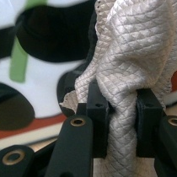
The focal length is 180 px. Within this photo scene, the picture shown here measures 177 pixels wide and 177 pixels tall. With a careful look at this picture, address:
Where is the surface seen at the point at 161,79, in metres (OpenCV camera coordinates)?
(0.037, -0.005, 0.092)

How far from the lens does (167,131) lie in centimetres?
6.5

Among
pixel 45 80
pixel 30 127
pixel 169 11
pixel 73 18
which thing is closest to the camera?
pixel 169 11

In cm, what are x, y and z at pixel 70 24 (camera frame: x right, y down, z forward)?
(-0.9, -3.2, 9.1)

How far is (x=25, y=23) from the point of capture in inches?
3.47

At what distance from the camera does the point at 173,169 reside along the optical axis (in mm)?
64

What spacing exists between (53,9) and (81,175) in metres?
0.07

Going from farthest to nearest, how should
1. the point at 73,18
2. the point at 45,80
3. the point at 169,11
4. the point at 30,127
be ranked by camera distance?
the point at 30,127 > the point at 45,80 > the point at 73,18 > the point at 169,11

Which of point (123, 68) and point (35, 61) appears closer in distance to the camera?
point (123, 68)

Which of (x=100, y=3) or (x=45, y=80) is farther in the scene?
(x=45, y=80)

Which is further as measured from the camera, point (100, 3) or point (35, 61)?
point (35, 61)

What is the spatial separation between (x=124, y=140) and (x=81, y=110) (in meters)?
0.02

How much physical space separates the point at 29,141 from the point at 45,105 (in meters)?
0.04

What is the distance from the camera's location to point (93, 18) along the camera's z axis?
76mm

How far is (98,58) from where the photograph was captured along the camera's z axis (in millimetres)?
87

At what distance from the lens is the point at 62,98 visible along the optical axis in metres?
0.10

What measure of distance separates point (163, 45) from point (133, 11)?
0.02 m

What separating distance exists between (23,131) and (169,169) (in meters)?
0.10

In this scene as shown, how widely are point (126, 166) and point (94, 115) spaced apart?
0.03 metres

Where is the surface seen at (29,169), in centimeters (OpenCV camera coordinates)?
(-1.7, 2.4, 5.5)

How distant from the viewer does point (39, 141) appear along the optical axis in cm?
14.0

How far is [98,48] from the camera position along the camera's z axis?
85mm

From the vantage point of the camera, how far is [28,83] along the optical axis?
11.0 centimetres
